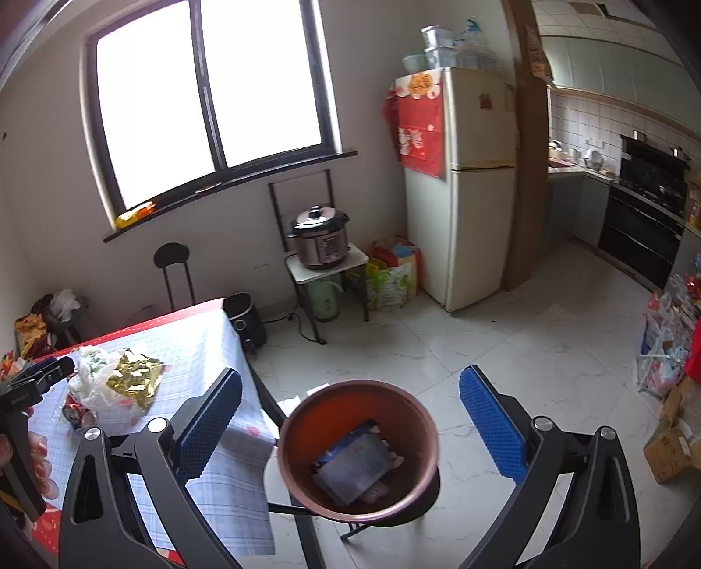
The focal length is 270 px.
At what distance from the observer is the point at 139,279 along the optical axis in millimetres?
1248

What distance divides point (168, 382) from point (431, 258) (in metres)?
1.451

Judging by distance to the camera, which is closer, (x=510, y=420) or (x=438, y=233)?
(x=510, y=420)

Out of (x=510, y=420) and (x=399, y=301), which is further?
(x=399, y=301)

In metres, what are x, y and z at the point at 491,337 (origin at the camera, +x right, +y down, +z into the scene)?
(0.806, 0.260, 1.356)

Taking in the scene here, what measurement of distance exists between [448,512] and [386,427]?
64.5 centimetres

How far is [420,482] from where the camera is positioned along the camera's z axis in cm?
30.5

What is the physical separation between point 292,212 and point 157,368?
47.28 inches

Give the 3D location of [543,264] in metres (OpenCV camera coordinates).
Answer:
(1.633, -0.222, 1.821)

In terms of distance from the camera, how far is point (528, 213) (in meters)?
1.347

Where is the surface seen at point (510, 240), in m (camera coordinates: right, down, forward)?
(1.013, -0.318, 1.457)

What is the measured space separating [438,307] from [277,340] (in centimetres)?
101.6

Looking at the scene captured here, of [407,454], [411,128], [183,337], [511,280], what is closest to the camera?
[407,454]

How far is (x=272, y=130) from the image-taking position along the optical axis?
4.413ft

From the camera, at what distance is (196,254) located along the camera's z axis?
4.477ft

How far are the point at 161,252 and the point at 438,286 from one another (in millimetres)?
1573

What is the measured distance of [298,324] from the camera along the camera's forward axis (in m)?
1.668

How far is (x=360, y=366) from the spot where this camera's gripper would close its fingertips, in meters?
1.273

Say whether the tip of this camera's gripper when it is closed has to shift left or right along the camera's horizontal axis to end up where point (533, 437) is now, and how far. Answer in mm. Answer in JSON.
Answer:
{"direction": "right", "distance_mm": 56}

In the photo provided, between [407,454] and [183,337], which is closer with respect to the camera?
[407,454]

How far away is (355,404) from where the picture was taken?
0.473 m

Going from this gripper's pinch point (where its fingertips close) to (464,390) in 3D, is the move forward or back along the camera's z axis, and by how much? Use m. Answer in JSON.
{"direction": "back", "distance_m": 0.026}

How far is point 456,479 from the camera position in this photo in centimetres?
79.3

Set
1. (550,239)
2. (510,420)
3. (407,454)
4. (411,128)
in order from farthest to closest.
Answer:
(550,239) → (411,128) → (407,454) → (510,420)

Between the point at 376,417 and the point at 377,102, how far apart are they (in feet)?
5.252

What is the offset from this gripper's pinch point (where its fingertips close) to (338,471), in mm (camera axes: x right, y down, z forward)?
(-22, 310, 304)

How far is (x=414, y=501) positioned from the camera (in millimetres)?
282
